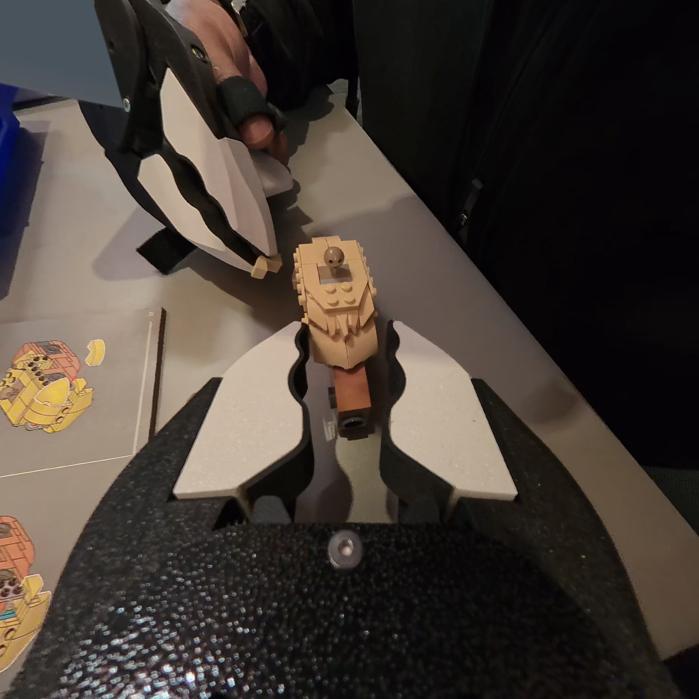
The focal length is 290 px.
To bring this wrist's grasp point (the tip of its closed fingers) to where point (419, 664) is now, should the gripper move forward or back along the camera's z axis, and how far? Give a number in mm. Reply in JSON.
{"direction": "back", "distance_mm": 105}

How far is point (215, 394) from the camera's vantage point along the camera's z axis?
8.5cm

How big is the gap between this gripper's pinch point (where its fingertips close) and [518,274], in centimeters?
13.6

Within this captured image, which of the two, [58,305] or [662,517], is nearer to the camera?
[662,517]

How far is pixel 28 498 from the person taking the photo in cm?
14.3

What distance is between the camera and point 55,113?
283 mm

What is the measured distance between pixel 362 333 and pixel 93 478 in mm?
154

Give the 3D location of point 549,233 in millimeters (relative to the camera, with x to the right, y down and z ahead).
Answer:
(116, -67, 170)

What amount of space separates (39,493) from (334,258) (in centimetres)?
18.5

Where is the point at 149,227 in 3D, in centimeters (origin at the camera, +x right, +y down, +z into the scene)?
(-15.6, -9.5, 22.9)

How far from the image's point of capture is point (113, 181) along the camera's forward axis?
249 millimetres

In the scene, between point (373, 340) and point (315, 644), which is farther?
point (373, 340)

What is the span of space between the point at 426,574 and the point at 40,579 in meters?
0.182

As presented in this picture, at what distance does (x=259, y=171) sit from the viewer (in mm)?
170

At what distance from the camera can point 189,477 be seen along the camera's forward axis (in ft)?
0.209

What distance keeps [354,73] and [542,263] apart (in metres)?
0.310

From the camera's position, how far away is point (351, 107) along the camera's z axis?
33.5 cm

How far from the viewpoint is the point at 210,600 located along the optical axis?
4.3 cm

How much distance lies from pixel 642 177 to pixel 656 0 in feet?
0.190

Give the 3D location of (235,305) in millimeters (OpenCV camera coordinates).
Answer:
(-79, -30, 204)

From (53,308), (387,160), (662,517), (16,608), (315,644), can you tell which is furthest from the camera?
(387,160)

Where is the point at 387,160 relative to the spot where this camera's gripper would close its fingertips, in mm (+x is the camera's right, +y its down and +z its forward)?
(38, -176, 146)

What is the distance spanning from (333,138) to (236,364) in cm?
29.9

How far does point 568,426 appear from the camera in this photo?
182mm

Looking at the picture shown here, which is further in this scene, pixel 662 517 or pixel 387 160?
pixel 387 160

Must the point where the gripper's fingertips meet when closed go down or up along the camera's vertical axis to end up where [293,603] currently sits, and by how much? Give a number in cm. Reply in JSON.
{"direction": "down", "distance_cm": 4.8}

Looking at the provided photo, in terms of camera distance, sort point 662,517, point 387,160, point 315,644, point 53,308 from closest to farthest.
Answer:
point 315,644 → point 662,517 → point 53,308 → point 387,160
